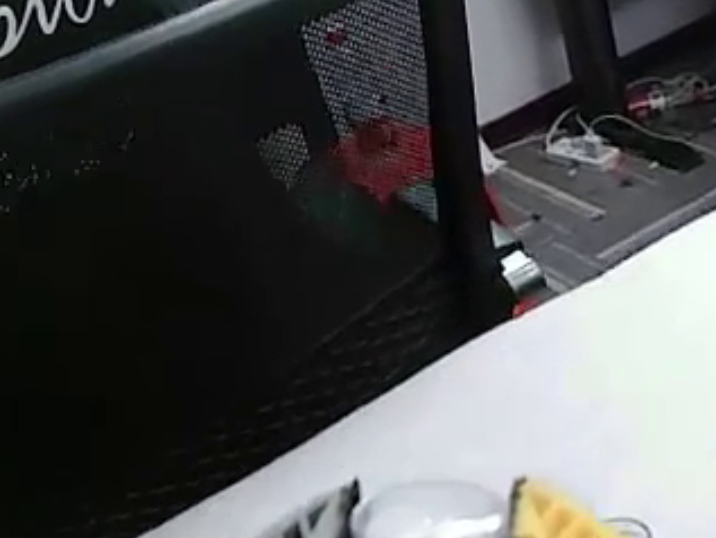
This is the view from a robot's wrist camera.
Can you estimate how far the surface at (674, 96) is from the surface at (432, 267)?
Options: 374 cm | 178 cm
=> 178 cm
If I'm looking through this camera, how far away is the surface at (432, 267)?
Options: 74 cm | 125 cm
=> 74 cm
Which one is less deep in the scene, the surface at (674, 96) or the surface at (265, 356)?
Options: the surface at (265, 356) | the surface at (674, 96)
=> the surface at (265, 356)
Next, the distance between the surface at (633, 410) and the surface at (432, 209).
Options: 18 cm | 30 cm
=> 30 cm
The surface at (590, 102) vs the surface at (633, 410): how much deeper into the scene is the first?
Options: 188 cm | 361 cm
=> 188 cm
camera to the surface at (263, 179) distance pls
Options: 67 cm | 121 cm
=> 67 cm
